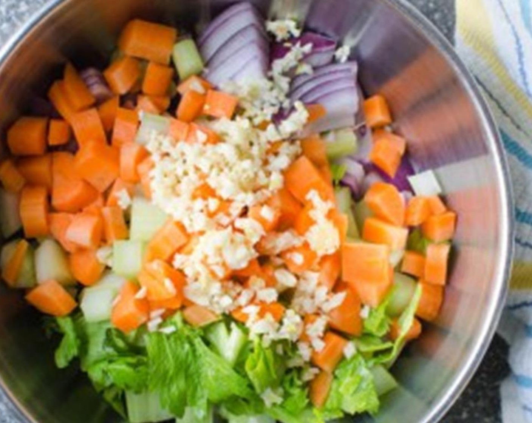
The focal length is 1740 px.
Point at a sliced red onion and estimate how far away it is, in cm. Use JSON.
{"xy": [228, 31], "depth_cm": 81.0}
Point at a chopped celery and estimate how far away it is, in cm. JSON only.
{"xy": [347, 210], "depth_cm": 81.1}
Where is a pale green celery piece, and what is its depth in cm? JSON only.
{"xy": [53, 263], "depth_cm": 79.4}
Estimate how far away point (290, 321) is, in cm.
77.6
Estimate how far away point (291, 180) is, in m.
0.79
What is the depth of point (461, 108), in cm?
79.0
